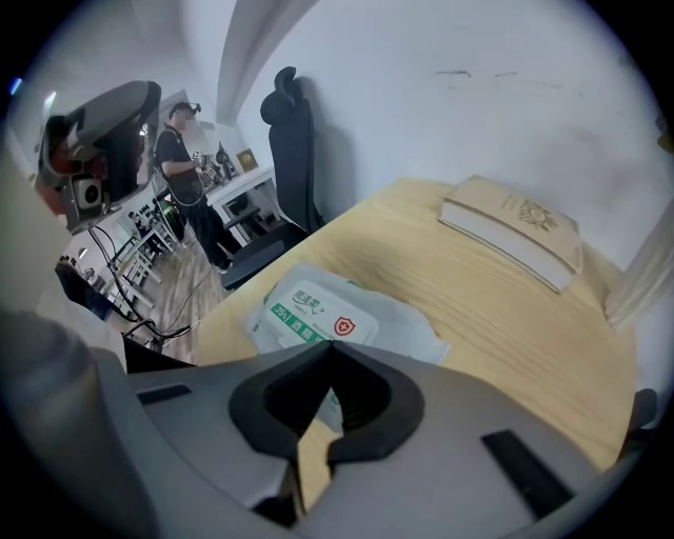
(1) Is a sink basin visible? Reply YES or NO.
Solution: NO
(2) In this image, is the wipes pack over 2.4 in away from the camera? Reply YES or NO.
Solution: YES
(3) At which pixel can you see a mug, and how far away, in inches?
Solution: I'd need a view that shows the mug, and this one doesn't.
